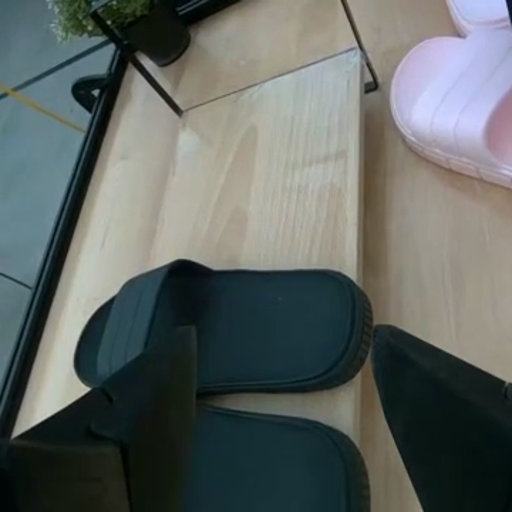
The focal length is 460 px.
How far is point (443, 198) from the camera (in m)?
0.351
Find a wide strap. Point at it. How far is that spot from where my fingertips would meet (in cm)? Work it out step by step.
Where the fingertips would meet: at (282, 341), depth: about 11.0 cm
Wide strap: at (127, 333), depth: about 31.0 cm
Ahead = object depth - fingertip depth = 31.0 - 11.0 = 20.0 cm
Right of the fingertips: about -8.6 cm
Down from the fingertips: about 3.0 cm
Total distance = sqrt(ahead^2 + right^2 + down^2) = sqrt(20.0^2 + (-8.6)^2 + 3.0^2) = 22.0 cm
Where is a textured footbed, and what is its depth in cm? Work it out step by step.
Position in the image: (282, 322)
Edge pixels: (265, 272), (267, 392)
Size in pixels = sqrt((267 - 265)^2 + (392 - 272)^2) = 120 px
Physical size: about 7.8 cm
Depth = focal length * physical size / size in pixels = 460 * 7.8 / 120 = 29.9 cm
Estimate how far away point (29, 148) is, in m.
2.748
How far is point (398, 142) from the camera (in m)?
0.394
